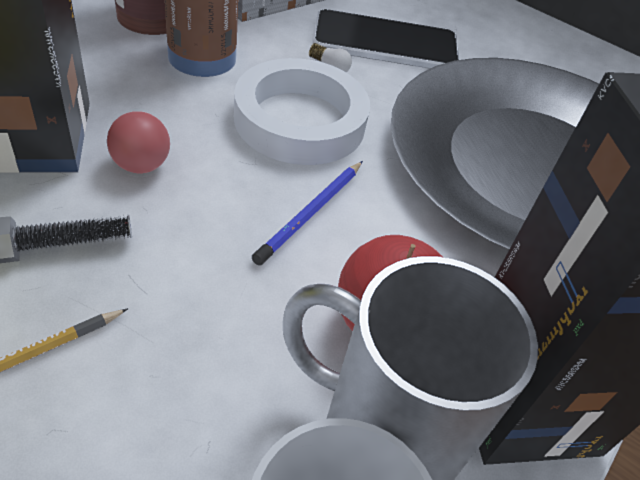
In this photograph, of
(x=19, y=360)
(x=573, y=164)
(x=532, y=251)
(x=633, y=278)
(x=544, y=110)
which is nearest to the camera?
(x=633, y=278)

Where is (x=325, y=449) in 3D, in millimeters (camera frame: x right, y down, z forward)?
(2, 89, 264)

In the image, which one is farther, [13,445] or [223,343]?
[223,343]

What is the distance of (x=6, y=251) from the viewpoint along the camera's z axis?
0.37 meters

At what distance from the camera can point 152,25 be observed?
1.835 feet

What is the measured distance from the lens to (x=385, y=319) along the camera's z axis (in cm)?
30.2

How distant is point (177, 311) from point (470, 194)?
0.23 metres

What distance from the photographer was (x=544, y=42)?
651 millimetres

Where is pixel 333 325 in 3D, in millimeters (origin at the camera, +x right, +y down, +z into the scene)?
(8, 52, 380)

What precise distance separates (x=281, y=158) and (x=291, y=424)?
0.21 meters

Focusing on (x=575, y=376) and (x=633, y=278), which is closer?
(x=633, y=278)

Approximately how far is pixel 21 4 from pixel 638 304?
340 mm

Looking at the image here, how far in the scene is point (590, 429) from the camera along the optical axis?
12.28 inches

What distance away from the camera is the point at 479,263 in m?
0.43

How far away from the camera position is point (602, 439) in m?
0.32

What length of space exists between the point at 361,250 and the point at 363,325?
4.29 inches

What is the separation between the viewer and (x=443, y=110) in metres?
0.53
